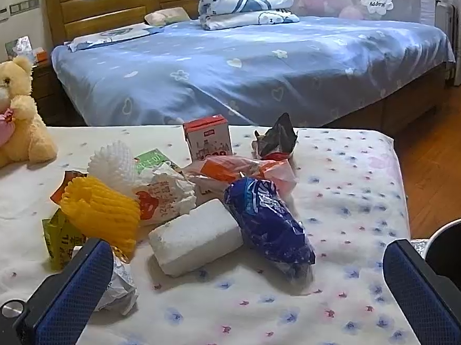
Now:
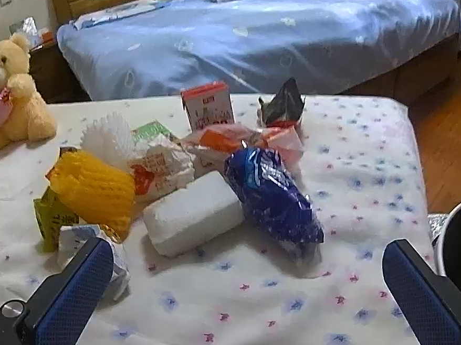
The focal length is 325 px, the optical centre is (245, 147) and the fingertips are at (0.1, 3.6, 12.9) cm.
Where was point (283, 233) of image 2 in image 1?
[278, 255]
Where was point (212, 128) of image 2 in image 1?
[212, 159]
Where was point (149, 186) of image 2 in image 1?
[153, 212]
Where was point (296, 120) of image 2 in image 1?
[289, 153]
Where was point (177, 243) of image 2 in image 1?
[181, 264]
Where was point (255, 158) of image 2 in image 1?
[253, 188]
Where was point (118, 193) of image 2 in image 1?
[125, 217]
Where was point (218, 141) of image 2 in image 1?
[217, 172]
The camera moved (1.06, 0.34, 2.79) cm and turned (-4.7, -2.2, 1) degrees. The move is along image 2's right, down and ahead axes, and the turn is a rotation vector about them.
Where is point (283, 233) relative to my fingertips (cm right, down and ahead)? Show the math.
In image 1: (278, 255)
Lens distortion: small
Corrected for the turn = (278, 255) rotated by (4.7, 2.2, -1) degrees = (291, 226)
Shift in x = 291 - 283 = 8 px, too small to triangulate
Depth by eye: about 23.2 cm
Right of the camera: about 2.8 cm
Down from the camera: about 6.3 cm
From the fingertips = (right, down, depth) - fingertips = (2.8, 6.3, 23.2) - (0.1, 3.6, 12.9) = (2.7, 2.7, 10.3) cm
Between the fingers? no
